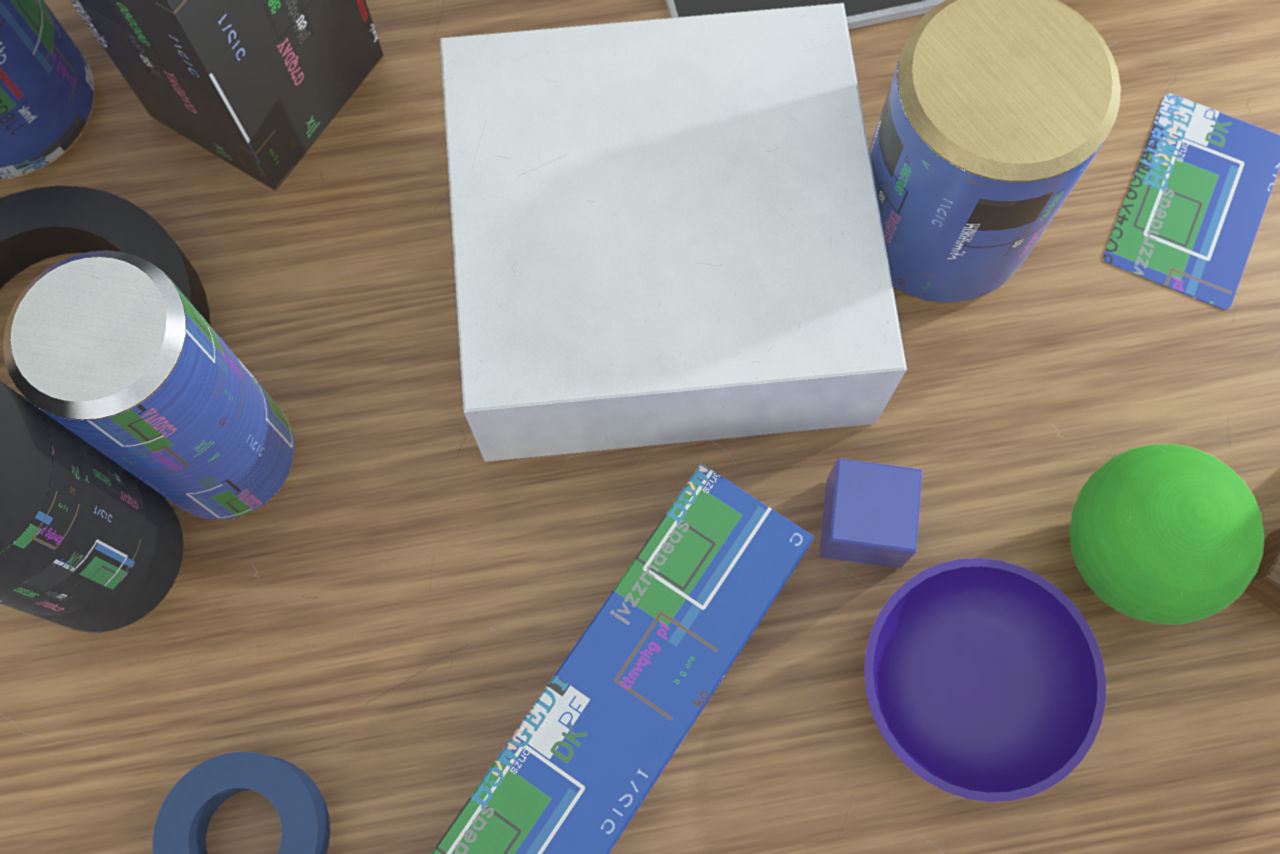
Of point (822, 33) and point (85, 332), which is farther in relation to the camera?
point (822, 33)

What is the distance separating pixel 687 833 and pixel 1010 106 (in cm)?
27.4

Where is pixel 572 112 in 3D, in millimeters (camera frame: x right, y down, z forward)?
(-25, -116, 476)

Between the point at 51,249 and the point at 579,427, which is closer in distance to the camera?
the point at 579,427

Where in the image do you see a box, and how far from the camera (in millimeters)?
(665, 233), 462 millimeters

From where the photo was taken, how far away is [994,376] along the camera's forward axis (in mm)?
513

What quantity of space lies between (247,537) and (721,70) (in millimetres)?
251

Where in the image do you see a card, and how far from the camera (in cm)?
(1195, 201), 53.5 cm

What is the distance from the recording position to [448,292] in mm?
524

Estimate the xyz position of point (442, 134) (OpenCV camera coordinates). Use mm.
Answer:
(-83, -123, 545)

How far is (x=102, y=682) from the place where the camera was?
47.7 cm

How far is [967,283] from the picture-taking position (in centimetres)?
50.0

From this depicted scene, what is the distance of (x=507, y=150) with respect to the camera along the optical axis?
0.47 metres

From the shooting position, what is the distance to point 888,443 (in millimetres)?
505

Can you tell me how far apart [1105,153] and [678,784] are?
1.027ft

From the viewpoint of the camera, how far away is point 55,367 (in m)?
0.37

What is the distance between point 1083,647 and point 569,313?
0.22m

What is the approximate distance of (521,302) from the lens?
0.45 metres

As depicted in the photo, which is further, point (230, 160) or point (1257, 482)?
point (230, 160)
